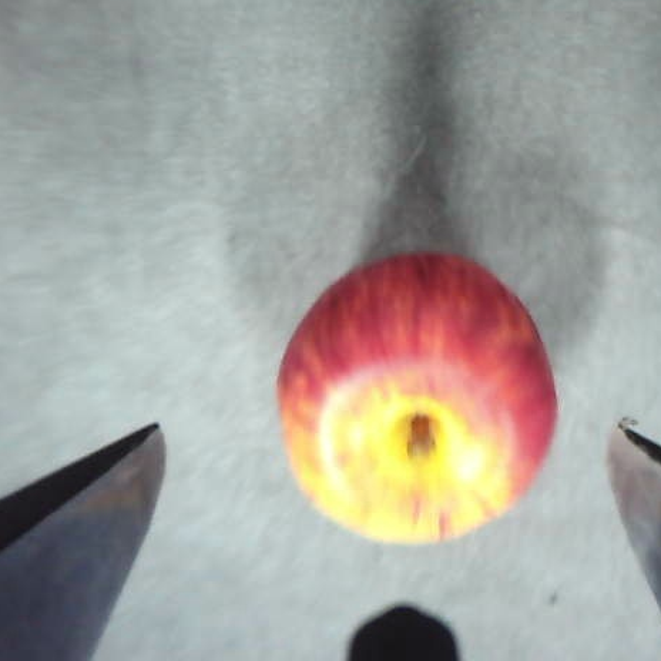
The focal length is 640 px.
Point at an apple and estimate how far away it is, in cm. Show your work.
Location: (419, 401)
Edges: (393, 257), (440, 538)
Apparent span = √((440 − 393)² + (538 − 257)²) = 285 px
True span ≈ 7.3 cm
Depth = focal length × true span ÷ apparent span = 640 × 7.3 ÷ 285 = 16.4 cm
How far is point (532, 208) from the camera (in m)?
0.202
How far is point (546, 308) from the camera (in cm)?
20.8
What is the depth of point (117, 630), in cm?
27.1
